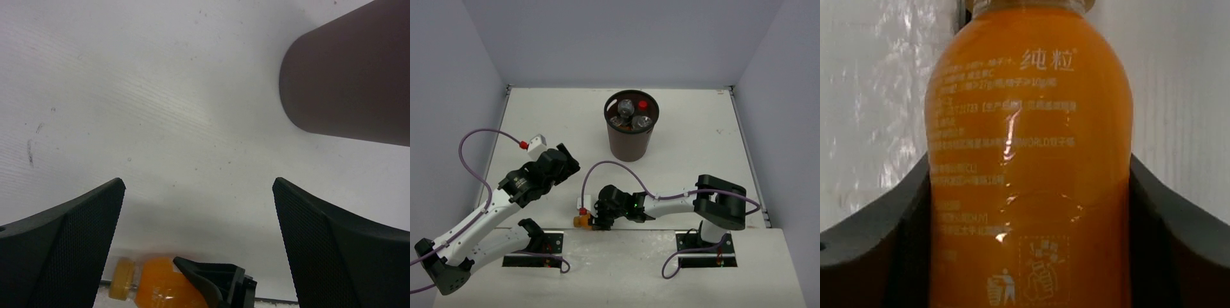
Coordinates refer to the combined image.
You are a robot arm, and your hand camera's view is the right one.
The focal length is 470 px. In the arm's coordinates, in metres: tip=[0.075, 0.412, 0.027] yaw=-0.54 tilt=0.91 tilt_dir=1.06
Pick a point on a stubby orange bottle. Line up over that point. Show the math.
Stubby orange bottle: at (1029, 148)
Spot straight below the gripper: (1034, 151)
Offset right in the image ≈ 0.003 m
Offset up in the image ≈ 0.005 m
Image right, in the arm's axes = (cos(yaw), sin(yaw)) = (cos(-0.54), sin(-0.54)) = (0.858, -0.514)
Image up, in the arm's axes = (-sin(yaw), cos(yaw)) = (0.514, 0.858)
Move = offset right * image right + offset up * image up = 0.003 * (0.858, -0.514) + 0.005 * (0.514, 0.858) = (0.005, 0.003) m
Goal = tip + move = (0.075, 0.412) + (0.005, 0.003) = (0.080, 0.415) m
Length of the move = sqrt(0.005^2 + 0.003^2) = 0.006 m
Lined up already (within 0.02 m)? 0.006 < 0.02, so yes
